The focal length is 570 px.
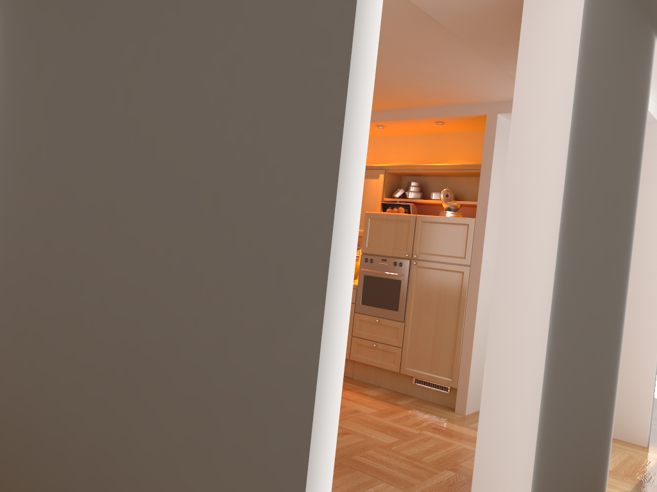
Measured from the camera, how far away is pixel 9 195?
101 inches

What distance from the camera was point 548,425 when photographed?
2.38 metres

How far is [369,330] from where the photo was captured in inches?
220

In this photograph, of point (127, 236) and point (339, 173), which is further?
point (127, 236)

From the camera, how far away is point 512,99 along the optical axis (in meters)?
4.73

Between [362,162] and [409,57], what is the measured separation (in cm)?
284

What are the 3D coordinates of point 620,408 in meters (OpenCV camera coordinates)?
(2.39, 1.33, 4.65)

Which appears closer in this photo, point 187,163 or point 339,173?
point 339,173

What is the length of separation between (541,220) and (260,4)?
1.42m

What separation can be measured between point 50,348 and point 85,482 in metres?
0.54

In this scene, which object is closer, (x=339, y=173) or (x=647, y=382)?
(x=339, y=173)

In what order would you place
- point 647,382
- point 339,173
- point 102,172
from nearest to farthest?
point 339,173
point 102,172
point 647,382

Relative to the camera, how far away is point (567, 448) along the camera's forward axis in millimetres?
2604

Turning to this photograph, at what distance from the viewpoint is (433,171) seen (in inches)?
219

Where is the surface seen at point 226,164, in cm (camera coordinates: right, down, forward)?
(-29, -23, 160)

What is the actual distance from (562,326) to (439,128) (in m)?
3.60

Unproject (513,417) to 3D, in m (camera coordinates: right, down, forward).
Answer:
(0.76, 0.71, 2.34)

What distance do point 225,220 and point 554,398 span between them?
1.64 m

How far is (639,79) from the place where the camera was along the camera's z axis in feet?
9.94

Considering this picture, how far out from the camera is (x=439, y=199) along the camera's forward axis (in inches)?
220

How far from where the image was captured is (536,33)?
2376 mm

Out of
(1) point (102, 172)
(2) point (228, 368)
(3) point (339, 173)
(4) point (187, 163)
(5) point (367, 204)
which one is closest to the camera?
(3) point (339, 173)

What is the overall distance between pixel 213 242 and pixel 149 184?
0.39m
